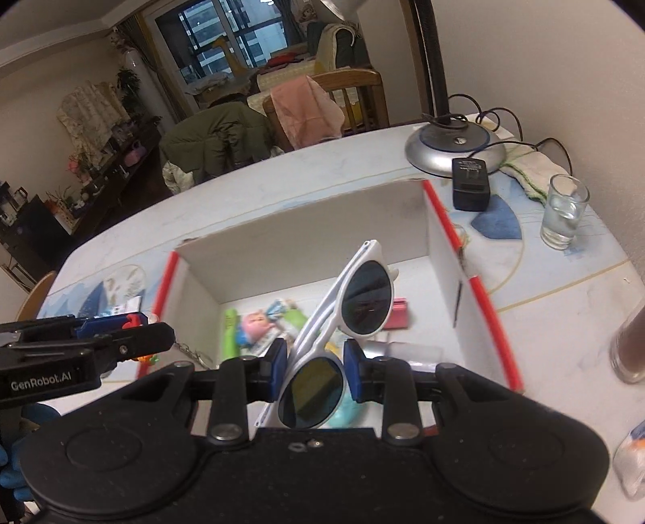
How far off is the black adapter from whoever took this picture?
342 mm.
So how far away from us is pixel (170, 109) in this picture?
3888 mm.
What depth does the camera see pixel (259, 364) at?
102 mm.
